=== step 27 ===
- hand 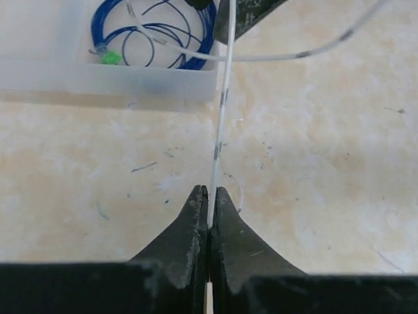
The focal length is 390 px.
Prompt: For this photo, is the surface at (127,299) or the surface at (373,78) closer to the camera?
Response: the surface at (127,299)

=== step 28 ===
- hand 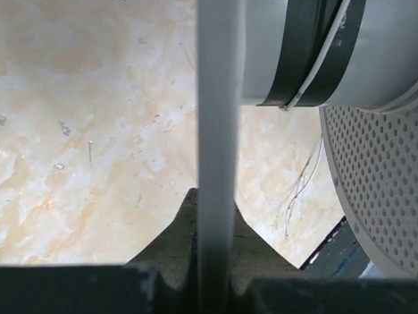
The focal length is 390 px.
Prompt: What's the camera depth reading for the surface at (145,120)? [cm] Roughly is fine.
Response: 28cm

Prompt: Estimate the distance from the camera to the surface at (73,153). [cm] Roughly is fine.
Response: 26cm

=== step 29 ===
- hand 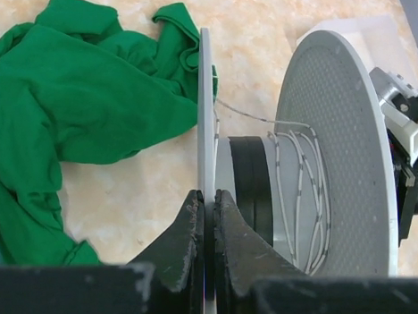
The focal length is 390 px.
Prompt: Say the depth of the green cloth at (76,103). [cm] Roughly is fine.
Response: 36cm

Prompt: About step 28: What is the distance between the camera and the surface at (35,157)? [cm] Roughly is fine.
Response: 24cm

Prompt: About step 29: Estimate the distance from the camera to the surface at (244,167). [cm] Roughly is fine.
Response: 19cm

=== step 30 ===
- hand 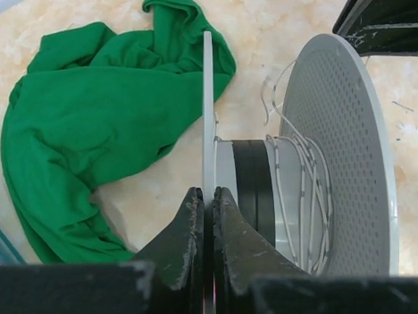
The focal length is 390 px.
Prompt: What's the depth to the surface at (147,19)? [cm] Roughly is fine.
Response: 46cm

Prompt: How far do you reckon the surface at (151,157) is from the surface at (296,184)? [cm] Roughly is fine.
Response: 22cm

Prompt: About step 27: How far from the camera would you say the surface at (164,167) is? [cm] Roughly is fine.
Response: 36cm

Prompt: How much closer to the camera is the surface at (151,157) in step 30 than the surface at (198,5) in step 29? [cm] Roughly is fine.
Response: 14cm

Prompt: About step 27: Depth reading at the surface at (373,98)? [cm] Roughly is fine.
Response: 39cm

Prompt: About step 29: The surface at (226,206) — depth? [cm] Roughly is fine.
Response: 12cm

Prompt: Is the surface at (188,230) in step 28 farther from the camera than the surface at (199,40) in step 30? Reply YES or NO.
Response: NO

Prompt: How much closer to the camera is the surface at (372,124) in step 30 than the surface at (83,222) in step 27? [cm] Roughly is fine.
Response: 20cm

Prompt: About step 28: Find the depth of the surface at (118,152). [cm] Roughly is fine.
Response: 28cm

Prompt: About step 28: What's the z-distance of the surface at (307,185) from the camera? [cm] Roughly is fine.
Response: 43cm

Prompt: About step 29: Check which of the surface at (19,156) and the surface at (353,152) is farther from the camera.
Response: the surface at (19,156)

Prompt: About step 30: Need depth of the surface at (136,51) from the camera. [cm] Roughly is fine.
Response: 40cm

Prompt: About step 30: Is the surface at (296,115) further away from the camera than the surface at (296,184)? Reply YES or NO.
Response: YES

